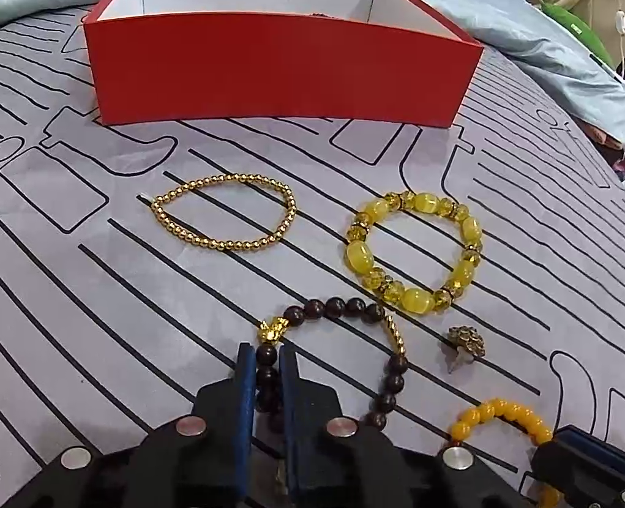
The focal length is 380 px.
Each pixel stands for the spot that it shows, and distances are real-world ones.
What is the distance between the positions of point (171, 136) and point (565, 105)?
58.7 centimetres

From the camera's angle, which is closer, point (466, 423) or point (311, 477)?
point (311, 477)

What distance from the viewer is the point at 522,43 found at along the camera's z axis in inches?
16.80

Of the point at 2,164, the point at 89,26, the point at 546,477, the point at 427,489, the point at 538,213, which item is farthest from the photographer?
the point at 538,213

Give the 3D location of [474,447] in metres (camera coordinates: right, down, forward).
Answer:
(0.064, 0.073, 0.121)

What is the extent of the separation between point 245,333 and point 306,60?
5.55 inches

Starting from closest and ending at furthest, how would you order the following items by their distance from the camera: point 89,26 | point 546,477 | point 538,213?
point 546,477
point 89,26
point 538,213

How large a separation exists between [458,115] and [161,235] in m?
0.227

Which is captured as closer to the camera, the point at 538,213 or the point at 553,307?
the point at 553,307

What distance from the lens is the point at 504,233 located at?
0.191 m

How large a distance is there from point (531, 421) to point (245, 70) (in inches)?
8.41

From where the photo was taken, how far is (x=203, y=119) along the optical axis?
198 millimetres

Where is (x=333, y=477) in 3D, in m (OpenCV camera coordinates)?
(0.006, 0.046, 0.068)

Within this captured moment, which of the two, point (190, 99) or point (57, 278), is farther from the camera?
point (190, 99)

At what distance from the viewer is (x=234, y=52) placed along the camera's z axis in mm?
167

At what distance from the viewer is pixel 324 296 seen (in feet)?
0.485

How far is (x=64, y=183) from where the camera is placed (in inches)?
6.07

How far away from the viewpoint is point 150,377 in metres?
0.115

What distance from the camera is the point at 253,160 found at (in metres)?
0.183

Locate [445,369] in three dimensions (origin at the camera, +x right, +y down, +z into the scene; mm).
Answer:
(54, 46, 139)

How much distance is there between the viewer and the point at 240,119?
203mm

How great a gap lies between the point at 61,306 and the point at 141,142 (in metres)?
0.099

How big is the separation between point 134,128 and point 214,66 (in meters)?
0.058
